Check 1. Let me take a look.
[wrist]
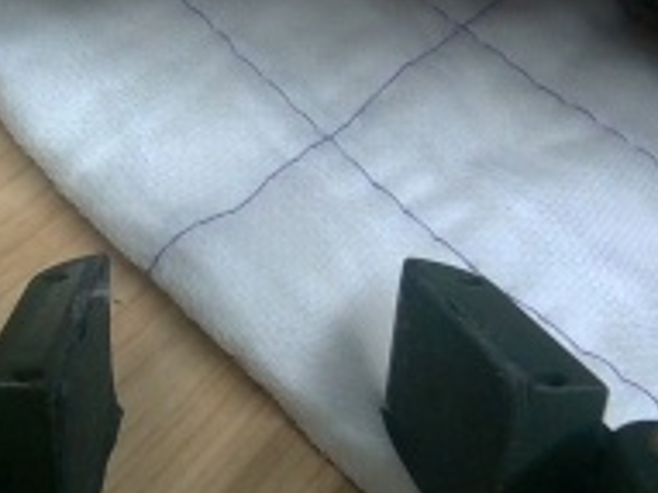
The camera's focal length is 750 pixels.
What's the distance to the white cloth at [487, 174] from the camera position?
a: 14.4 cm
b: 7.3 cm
a
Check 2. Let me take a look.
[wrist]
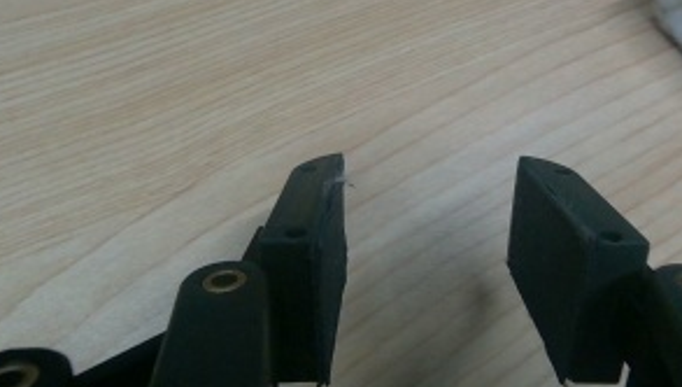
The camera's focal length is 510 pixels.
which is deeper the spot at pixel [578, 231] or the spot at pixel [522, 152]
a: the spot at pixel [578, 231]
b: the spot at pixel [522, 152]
b
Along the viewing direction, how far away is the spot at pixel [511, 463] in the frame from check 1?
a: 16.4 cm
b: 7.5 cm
b
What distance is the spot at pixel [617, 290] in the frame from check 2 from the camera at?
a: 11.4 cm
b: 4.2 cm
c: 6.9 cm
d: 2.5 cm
c
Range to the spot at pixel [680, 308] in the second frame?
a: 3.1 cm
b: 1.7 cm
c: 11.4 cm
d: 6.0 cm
d
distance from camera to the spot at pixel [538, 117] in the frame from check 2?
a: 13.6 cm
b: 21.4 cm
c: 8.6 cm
a
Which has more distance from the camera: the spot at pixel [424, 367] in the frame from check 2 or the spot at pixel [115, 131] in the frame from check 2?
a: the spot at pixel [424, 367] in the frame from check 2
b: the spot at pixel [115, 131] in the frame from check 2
b
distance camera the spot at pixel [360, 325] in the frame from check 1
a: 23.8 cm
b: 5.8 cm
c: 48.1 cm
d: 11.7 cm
d
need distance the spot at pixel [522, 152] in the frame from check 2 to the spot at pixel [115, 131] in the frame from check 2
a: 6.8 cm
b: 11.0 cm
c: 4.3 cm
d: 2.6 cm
b
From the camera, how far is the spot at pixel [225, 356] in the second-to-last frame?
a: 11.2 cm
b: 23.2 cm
a
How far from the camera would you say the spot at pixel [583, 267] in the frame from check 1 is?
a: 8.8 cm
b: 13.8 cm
b
